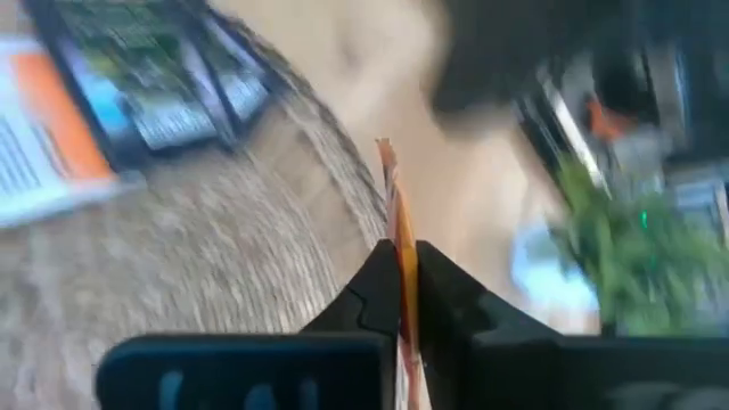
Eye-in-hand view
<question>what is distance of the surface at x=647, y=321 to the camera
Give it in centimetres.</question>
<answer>28.8</answer>
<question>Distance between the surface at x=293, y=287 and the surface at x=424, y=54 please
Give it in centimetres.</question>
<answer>25.5</answer>
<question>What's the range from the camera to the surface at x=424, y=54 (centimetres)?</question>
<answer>34.5</answer>
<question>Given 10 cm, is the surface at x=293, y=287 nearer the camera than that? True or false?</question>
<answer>False</answer>
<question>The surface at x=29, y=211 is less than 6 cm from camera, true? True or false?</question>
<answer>False</answer>
